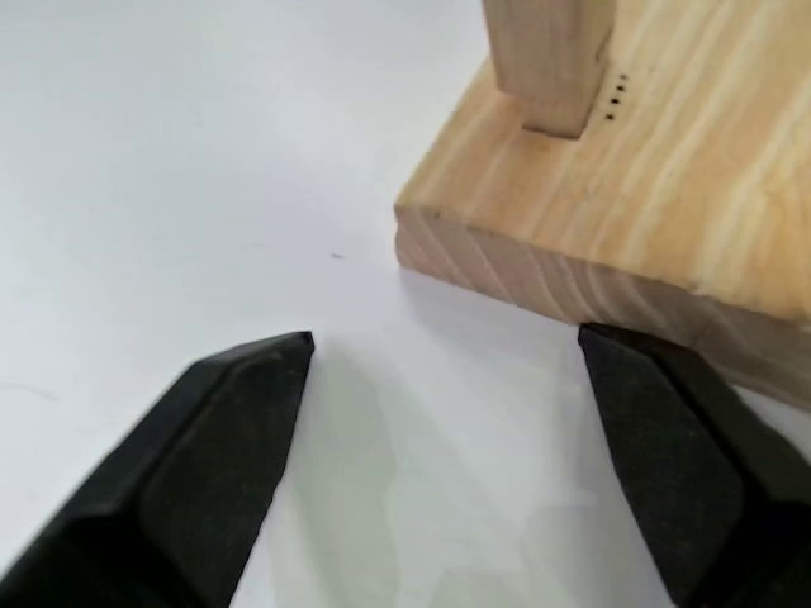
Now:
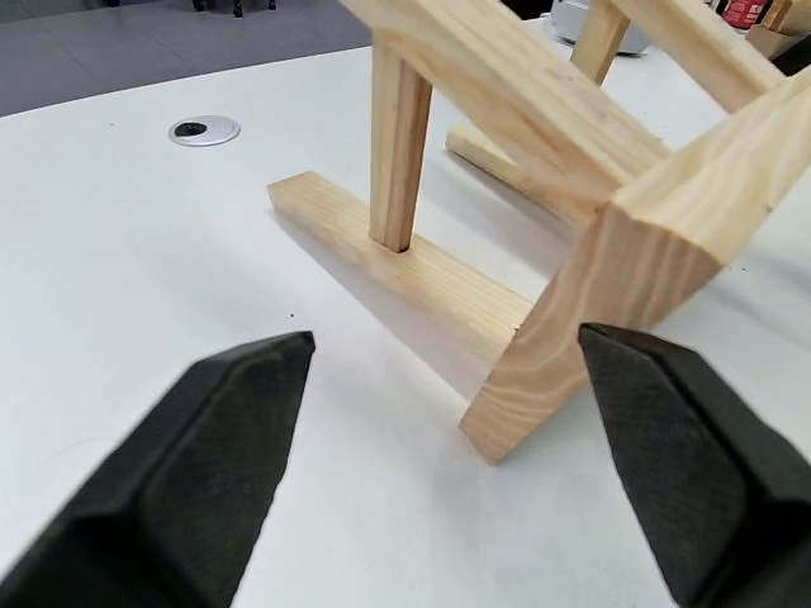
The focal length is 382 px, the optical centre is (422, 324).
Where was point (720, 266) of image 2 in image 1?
moved
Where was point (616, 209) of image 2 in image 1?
moved
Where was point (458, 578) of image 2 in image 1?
out of view
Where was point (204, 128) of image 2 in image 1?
out of view
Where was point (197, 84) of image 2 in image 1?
out of view
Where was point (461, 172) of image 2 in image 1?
out of view
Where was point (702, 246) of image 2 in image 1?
moved
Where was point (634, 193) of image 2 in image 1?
moved
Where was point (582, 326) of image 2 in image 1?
on the gripper
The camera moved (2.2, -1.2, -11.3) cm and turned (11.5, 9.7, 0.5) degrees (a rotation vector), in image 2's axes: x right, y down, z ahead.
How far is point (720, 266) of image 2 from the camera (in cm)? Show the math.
Same point in image 1: it moved, so can't triangulate
Estimated depth: about 7.3 cm
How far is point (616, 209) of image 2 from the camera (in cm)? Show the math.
Same point in image 1: it moved, so can't triangulate
Estimated depth: about 8.4 cm
